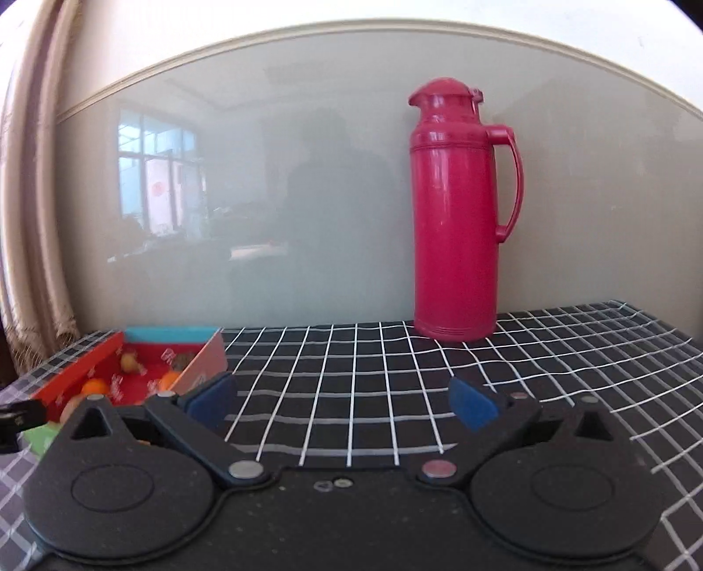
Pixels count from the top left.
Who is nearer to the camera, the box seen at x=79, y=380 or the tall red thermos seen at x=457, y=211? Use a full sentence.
Of the box seen at x=79, y=380 and the tall red thermos seen at x=457, y=211, the one in front from the camera's view is the box.

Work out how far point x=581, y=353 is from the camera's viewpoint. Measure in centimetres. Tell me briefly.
The range from the camera to point x=581, y=353 is 35.8 cm.

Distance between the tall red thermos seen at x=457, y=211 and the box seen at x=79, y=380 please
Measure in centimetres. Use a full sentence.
Measured in 3D, the distance from the tall red thermos seen at x=457, y=211 to the box seen at x=79, y=380 is 53.0 cm.

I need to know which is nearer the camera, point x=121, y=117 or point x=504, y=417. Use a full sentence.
Between point x=121, y=117 and point x=504, y=417, the lens is nearest to point x=504, y=417.

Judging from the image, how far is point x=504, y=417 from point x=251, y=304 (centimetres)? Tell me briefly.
The 3D distance between point x=504, y=417 and point x=251, y=304 comes to 55.0 cm.

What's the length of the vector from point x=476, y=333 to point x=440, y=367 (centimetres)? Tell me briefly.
Point x=476, y=333 and point x=440, y=367 sit about 10.0 cm from each other.

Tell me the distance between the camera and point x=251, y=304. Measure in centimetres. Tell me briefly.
Looking through the camera, point x=251, y=304 is about 58.2 cm away.

